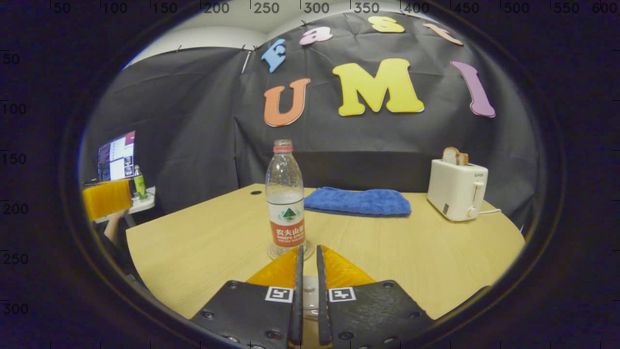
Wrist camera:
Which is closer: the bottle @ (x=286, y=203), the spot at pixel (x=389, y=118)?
The bottle @ (x=286, y=203).
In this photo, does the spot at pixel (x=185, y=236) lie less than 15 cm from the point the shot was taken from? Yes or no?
No.
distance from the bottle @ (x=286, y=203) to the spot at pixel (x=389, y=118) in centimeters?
Around 58.1 cm.
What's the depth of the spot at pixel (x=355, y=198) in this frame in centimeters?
Around 50.6 cm.
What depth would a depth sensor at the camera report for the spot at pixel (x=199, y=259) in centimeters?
Around 23.8 cm.
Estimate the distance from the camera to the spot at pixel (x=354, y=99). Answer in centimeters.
Around 58.2 cm.
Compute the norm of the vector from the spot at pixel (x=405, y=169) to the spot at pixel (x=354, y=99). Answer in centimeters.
Around 40.8 cm.
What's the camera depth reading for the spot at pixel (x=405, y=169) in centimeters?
Around 56.4 cm.
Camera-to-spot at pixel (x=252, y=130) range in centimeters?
Around 96.1 cm.
